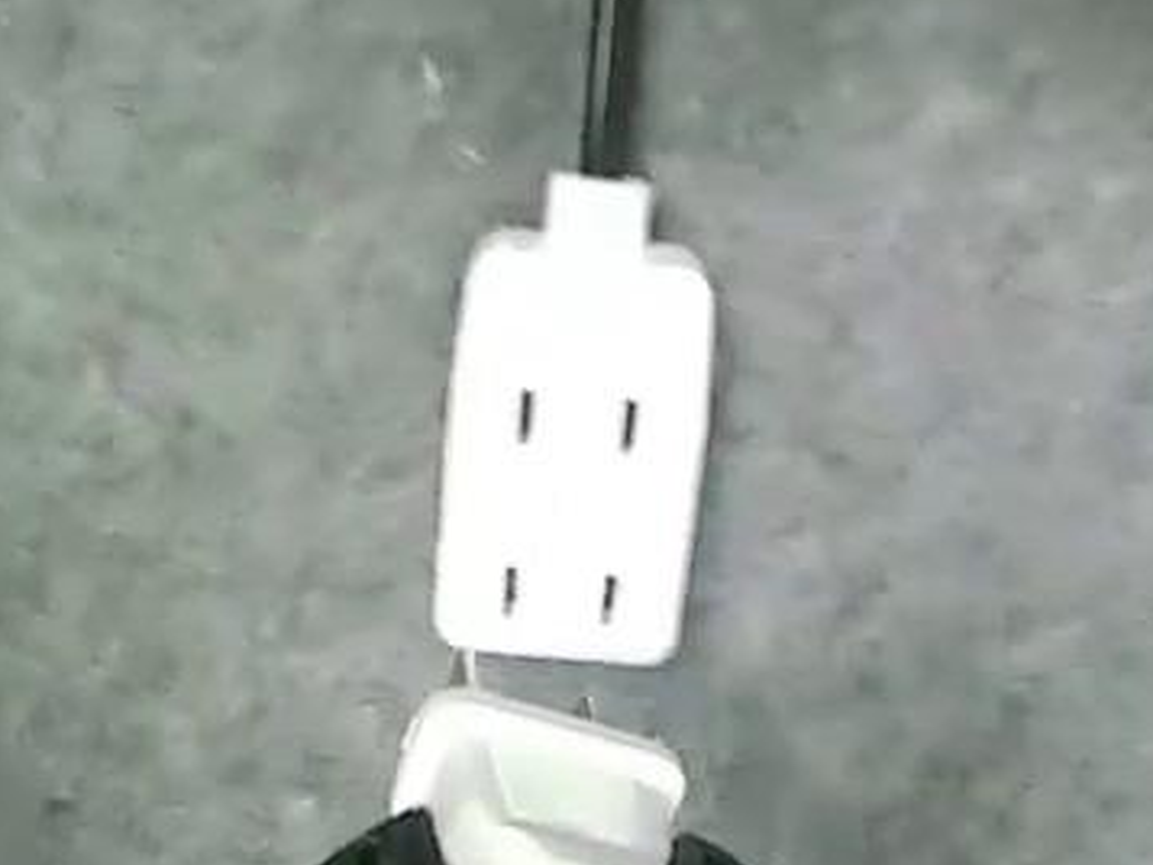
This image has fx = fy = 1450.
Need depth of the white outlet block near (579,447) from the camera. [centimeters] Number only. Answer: 16.6
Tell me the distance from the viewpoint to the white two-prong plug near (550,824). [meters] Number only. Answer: 0.122
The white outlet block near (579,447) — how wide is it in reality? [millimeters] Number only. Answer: 30
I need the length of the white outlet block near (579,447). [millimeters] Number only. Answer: 56
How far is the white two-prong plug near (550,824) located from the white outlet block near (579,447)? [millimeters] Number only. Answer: 58
